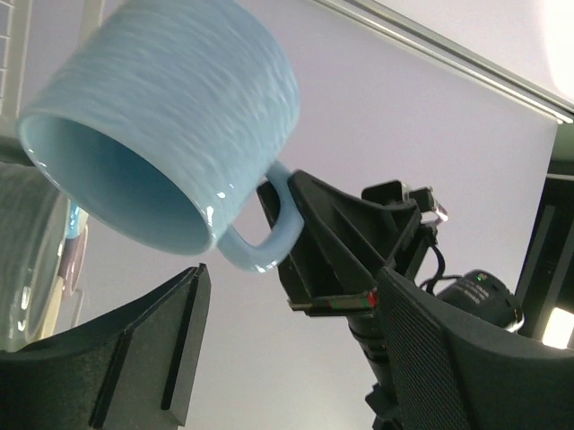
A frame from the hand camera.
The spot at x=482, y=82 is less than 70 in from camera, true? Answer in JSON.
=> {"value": true}
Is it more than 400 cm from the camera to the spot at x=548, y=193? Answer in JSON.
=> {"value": false}
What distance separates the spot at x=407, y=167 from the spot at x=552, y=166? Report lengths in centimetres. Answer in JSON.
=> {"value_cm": 152}
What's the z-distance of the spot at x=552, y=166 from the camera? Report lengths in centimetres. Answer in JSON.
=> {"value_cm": 178}
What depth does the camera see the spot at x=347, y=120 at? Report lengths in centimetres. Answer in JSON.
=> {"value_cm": 62}
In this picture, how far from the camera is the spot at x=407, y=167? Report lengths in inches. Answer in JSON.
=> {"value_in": 27}
